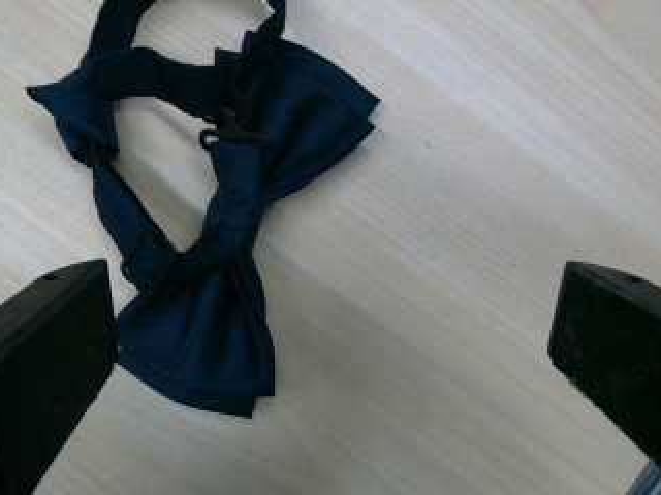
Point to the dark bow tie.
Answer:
[217, 256]

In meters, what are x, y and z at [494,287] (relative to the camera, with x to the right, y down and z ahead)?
(0.056, 0.014, 0.159)

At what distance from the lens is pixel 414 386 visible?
0.516 feet

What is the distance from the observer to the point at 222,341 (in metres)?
0.146

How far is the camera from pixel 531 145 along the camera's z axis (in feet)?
0.523

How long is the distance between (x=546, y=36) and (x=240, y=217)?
120 mm

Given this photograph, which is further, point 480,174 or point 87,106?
point 480,174

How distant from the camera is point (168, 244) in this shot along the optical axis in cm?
13.8

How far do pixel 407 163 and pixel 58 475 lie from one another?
161 millimetres

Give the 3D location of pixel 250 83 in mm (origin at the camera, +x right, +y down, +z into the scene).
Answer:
(-27, -55, 148)

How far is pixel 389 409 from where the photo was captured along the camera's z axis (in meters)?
0.157

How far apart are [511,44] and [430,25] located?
0.092ft

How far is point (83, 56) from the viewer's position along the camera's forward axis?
5.60 inches

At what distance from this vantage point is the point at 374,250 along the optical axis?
6.12 inches

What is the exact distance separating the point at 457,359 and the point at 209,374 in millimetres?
84

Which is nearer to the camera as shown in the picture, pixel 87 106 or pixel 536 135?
pixel 87 106

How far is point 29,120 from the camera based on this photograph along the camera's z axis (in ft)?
0.473
